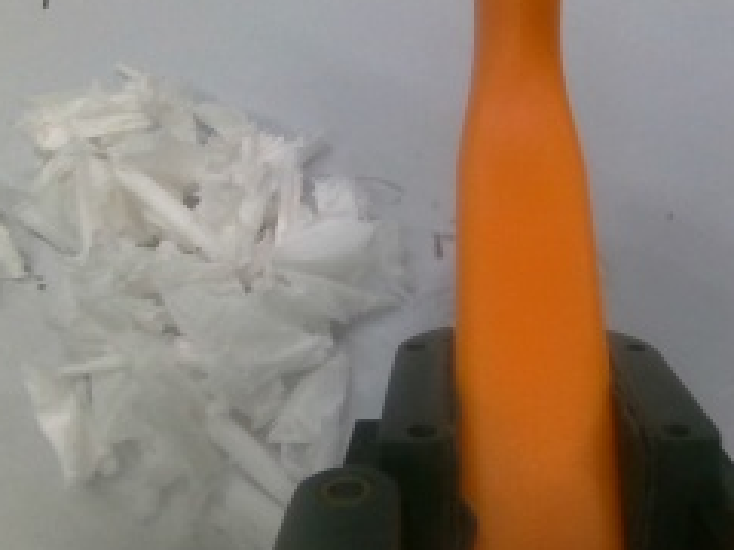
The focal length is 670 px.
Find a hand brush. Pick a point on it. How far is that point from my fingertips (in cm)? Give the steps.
Where the fingertips would meet: pixel (513, 383), depth: about 11.2 cm
Hand brush: pixel (527, 285), depth: about 9.6 cm
Forward = object depth - fingertip depth = 9.6 - 11.2 = -1.6 cm
Right of the fingertips: about 0.1 cm
Down from the fingertips: about -1.5 cm
Distance = sqrt(forward^2 + right^2 + down^2) = sqrt((-1.6)^2 + 0.1^2 + (-1.5)^2) = 2.2 cm
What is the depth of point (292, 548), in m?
0.06
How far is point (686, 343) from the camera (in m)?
0.17
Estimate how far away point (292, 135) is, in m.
0.19
